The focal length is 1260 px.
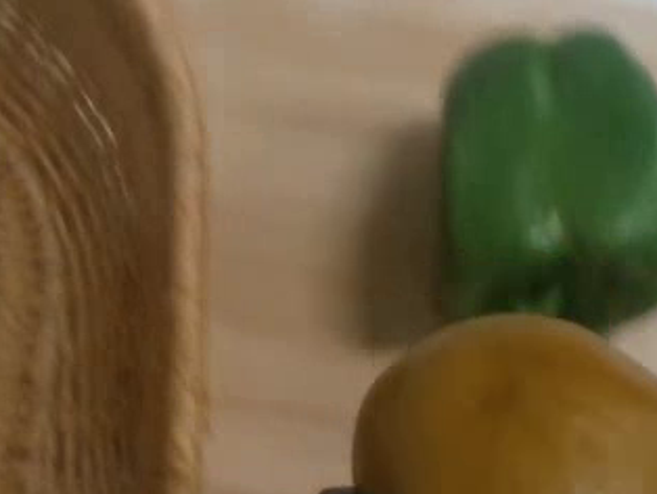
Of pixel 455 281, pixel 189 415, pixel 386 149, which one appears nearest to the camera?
pixel 189 415

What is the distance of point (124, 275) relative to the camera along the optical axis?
0.355 meters

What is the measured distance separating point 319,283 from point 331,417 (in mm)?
41

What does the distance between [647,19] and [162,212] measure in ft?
0.612

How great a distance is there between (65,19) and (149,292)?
3.66 inches

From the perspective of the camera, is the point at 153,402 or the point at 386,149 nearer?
the point at 153,402

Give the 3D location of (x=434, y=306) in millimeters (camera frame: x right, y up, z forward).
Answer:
(31, -17, 369)

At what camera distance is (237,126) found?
391mm

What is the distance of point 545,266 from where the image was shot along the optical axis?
0.319 meters

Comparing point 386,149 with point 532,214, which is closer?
point 532,214

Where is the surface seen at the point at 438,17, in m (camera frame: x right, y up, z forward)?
(0.035, 0.073, 0.411)

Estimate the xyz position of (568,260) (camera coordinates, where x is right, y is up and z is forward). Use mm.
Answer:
(60, -3, 319)

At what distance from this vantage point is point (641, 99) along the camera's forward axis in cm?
32.8

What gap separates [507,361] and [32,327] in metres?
0.213

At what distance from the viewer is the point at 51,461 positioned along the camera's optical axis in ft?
1.113

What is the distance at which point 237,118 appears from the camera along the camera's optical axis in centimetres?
39.2

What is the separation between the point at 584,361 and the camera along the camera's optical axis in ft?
0.565

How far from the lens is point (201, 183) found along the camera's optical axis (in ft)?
1.005

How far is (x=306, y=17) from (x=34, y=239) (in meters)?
0.113

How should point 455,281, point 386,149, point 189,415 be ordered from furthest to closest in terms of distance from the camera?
point 386,149
point 455,281
point 189,415

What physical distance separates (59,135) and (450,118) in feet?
0.395

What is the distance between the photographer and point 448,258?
1.063 feet

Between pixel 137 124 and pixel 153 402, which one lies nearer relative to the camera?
pixel 153 402
